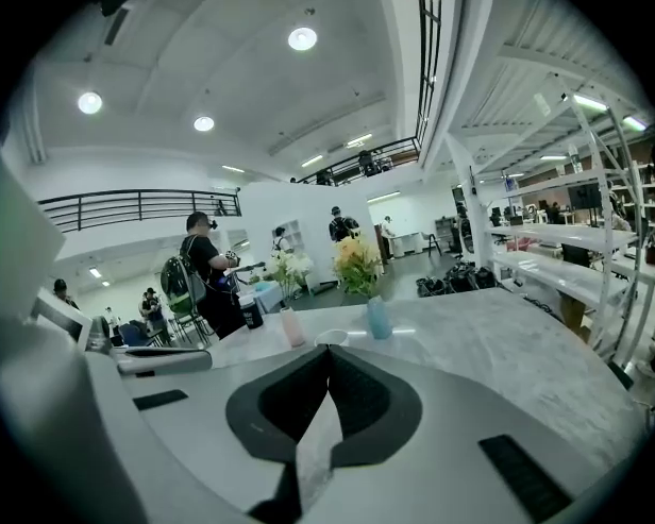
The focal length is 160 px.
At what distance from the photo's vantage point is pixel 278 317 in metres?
0.781

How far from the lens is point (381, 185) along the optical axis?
4.420 meters

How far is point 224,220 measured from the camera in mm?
4226

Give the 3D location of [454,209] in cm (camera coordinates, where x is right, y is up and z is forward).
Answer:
(396.6, 166.8, 415.0)

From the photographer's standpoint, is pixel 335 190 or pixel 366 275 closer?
pixel 366 275

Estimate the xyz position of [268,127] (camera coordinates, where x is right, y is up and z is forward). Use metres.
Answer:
(-1.952, 4.493, 4.292)

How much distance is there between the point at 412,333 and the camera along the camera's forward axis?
1.267 feet

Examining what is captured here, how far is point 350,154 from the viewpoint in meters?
5.041

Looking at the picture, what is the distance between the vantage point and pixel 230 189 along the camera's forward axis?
15.157ft

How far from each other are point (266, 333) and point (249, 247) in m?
4.465

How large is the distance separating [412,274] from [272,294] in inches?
111.39

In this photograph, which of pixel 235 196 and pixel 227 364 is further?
pixel 235 196

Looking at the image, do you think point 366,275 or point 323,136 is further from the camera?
point 323,136

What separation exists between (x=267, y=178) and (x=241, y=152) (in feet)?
4.395

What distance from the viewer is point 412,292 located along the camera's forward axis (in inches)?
92.33

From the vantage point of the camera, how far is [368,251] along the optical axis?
42.3cm

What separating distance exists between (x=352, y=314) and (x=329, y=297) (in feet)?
8.869
